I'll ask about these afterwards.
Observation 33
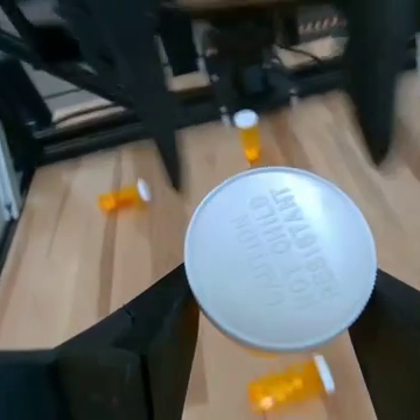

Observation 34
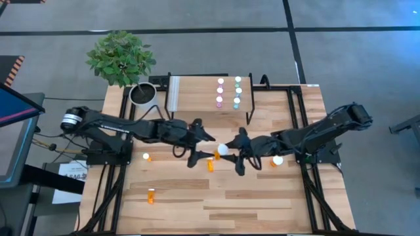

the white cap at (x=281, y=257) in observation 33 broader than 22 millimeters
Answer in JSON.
{"estimate": true}

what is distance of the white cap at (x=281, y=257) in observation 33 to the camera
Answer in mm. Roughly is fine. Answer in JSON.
{"estimate_mm": 89}

